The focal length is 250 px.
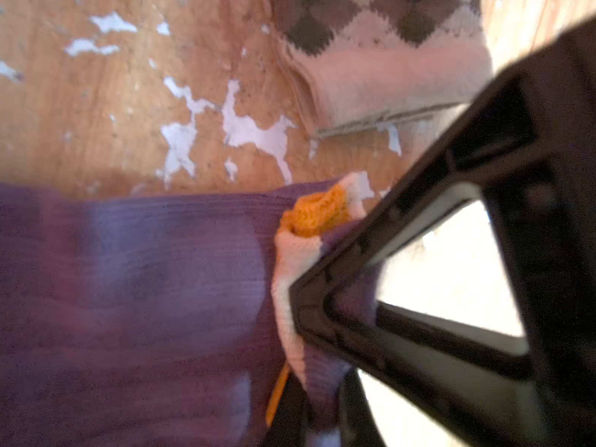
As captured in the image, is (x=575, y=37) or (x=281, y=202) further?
(x=281, y=202)

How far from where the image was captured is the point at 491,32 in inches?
4.27

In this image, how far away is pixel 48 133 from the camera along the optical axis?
0.076 metres

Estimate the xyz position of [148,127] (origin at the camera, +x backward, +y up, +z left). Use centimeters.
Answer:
(-8.2, 2.8, 4.7)

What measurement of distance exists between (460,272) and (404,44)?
103 mm

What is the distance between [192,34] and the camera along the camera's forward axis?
0.265 ft

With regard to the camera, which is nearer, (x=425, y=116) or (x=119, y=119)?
(x=119, y=119)

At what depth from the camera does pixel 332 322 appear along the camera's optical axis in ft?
0.234

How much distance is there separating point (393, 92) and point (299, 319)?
0.260 feet

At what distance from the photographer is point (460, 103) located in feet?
0.305

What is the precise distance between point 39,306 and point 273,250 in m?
0.067

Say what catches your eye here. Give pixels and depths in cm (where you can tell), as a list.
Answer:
- purple sock [110, 295]
- beige-and-brown argyle sock [380, 58]: 8.5 cm

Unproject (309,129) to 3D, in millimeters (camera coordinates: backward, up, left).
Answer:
(-88, 31, -4)

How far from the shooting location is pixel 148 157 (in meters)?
0.083

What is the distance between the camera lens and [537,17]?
0.114 meters

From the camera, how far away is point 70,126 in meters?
0.077

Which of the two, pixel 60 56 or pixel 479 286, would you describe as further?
pixel 479 286
